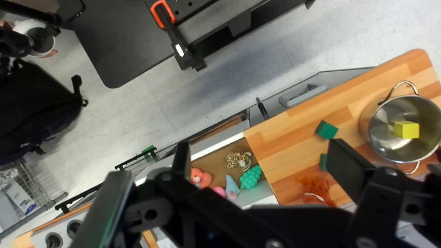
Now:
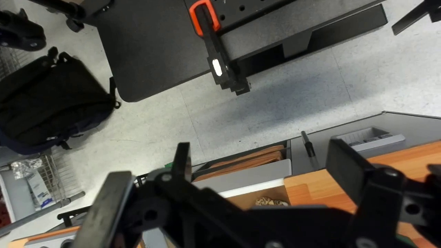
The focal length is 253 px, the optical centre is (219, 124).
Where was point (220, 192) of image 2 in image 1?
[197, 153]
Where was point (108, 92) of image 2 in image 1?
[72, 92]
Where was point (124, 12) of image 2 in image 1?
[96, 16]
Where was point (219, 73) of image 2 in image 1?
[181, 54]
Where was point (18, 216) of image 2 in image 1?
[4, 227]
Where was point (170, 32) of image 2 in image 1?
[137, 28]
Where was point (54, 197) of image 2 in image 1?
[38, 202]
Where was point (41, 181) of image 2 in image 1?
[20, 189]
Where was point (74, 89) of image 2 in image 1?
[38, 93]
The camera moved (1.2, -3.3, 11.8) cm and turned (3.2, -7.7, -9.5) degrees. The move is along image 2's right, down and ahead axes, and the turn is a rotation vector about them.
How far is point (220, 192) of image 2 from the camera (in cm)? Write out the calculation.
In image 1: (197, 153)
Lens distortion: small
Corrected for the turn = (197, 153) rotated by (-3.2, 7.7, 9.5) degrees = (225, 166)
Shift in y = 166 − 192 = -26 px
Pixels from centre = 166 − 124 = 42 px
Depth = (focal length × move down − pixels from centre × move ahead) / shift = (253 × (-3.3) − 42 × 11.8) / (-26) = (-834.9 − 495.6) / (-26) = -1330.5 / (-26) = 51.2 cm
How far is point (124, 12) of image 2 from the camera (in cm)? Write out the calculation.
In image 1: (96, 16)
Lens distortion: small
Corrected for the turn = (96, 16) rotated by (-3.2, 7.7, 9.5) degrees = (154, 22)
Shift in x = 154 − 124 = 30 px
Pixels from centre = 154 − 219 = -65 px
Depth = (focal length × move right − pixels from centre × move ahead) / shift = (253 × 1.2 − (-65) × 11.8) / 30 = (303.6 − (-767)) / 30 = 1070.6 / 30 = 35.7 cm
